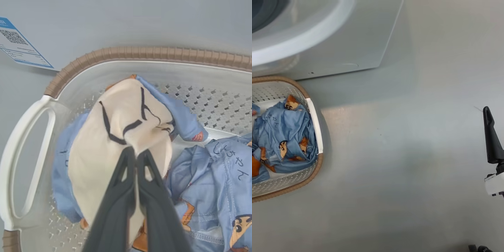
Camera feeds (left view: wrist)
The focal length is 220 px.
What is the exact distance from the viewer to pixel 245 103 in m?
0.22

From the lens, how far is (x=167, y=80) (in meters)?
0.21

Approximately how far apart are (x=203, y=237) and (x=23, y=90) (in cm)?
32.7

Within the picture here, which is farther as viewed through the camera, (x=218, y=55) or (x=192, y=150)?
(x=192, y=150)

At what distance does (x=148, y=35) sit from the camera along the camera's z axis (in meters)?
0.18

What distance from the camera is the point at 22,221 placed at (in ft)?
0.57

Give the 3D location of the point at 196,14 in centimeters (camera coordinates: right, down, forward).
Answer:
(4.8, -7.7, 14.7)

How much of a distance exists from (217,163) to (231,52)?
11.2 centimetres

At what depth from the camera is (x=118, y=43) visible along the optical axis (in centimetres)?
20.4

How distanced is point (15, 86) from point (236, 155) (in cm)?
33.7

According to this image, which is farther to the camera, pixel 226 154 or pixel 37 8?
pixel 226 154

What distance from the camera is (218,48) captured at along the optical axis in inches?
6.87

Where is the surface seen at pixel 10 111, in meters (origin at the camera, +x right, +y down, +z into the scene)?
(-0.183, -0.022, 0.346)

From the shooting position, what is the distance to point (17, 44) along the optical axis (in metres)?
0.27

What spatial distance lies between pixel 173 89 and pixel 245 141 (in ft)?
0.38

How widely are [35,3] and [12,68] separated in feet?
0.71

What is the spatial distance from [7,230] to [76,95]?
123mm

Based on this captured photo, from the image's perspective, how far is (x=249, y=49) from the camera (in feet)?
0.55

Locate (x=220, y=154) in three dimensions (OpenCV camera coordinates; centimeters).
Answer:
(10.2, 3.1, 23.3)

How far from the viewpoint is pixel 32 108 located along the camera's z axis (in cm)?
17.8

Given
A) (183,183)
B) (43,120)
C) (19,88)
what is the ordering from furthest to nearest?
1. (19,88)
2. (183,183)
3. (43,120)

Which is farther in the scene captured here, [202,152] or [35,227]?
[202,152]

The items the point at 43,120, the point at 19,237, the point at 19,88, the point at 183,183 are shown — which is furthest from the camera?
the point at 19,88
